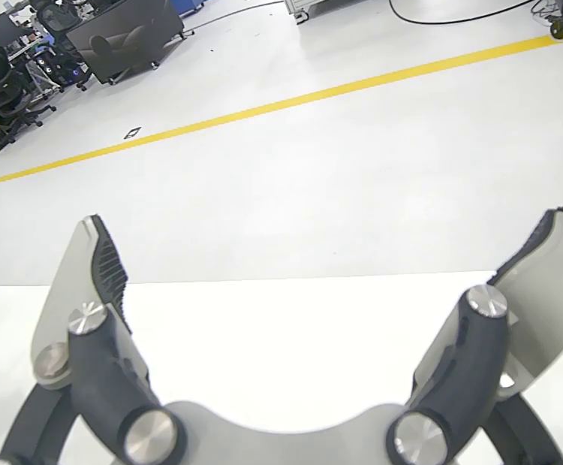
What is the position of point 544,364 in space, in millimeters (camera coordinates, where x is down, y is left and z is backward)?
(29, -56, -75)

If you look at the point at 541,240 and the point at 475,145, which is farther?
the point at 475,145

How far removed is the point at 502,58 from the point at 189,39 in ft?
9.81

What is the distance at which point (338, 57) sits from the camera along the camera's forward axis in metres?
2.01

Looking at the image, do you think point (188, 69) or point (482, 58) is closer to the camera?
point (482, 58)

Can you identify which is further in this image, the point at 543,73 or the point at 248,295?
the point at 543,73

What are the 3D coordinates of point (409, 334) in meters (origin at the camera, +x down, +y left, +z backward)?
(0.082, -0.100, -0.289)

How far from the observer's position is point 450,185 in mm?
1122

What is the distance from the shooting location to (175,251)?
1.50m

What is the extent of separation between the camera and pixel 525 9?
155.9 cm

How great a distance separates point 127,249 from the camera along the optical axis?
1.64 m

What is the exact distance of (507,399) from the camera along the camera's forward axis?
0.260ft

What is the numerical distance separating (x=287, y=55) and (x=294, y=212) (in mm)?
1470

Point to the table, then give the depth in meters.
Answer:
(284, 336), 0.338 meters

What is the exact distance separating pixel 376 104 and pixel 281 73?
849 millimetres

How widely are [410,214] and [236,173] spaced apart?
0.87 m

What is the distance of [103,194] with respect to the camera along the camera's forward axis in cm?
205.1

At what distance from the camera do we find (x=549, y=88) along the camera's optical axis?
1.18 m
